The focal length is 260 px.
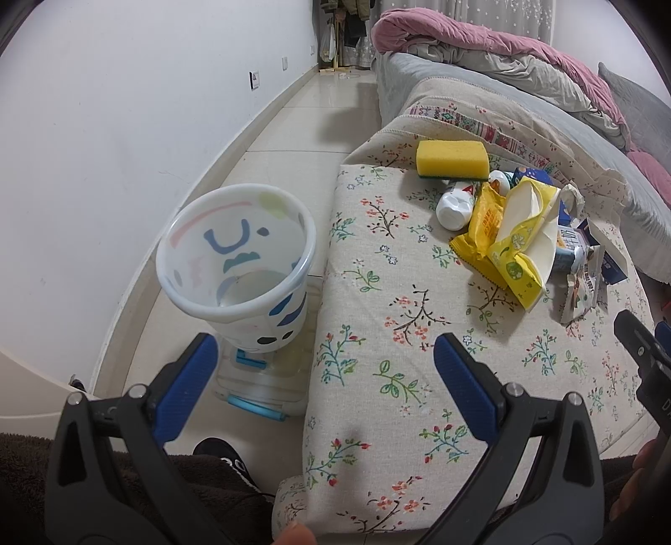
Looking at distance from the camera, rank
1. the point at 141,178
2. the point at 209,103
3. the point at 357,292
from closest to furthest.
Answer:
the point at 357,292
the point at 141,178
the point at 209,103

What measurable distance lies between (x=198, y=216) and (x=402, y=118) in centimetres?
30.4

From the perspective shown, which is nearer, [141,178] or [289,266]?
[289,266]

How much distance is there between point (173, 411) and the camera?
0.063 m

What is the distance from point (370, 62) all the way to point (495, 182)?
2675mm

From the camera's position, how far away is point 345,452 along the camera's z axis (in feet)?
0.453

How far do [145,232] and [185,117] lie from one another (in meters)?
0.353

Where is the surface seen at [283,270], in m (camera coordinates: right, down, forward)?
(-0.071, 0.011, 0.444)

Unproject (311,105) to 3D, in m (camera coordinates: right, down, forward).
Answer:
(-0.079, -0.963, 1.349)

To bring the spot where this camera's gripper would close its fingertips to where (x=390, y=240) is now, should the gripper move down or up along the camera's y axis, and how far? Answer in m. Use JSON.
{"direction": "up", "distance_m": 0.058}

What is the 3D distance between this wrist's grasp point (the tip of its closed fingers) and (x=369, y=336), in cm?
7.0

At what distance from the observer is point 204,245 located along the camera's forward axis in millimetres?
343

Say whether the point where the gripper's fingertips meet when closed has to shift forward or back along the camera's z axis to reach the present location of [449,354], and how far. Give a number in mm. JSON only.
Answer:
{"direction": "back", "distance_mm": 41}

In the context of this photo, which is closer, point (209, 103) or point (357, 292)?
point (357, 292)

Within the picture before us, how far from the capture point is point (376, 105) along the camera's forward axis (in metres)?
1.348

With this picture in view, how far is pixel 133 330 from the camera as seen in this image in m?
0.480

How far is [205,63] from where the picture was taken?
57.6 centimetres

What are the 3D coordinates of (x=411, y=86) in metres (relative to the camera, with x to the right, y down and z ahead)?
(0.155, -0.317, 0.363)

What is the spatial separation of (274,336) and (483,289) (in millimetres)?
254

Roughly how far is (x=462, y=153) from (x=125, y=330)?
712 mm

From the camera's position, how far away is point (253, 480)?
13.09 inches

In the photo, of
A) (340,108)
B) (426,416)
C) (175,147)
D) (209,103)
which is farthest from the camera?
(340,108)

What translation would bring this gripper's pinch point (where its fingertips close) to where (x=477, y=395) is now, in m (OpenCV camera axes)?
(0.050, 0.008, -0.065)

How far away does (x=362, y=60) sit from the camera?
2057mm

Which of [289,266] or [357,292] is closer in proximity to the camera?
[357,292]

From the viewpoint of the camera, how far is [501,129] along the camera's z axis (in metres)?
0.263

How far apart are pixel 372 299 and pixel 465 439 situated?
138 mm
